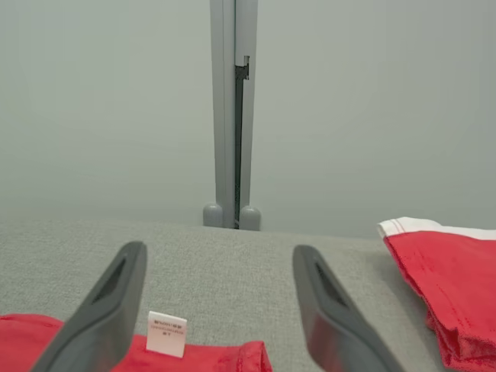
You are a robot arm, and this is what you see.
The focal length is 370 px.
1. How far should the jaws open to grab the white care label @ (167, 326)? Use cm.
2.5 cm
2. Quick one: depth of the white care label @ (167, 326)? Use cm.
23.8 cm
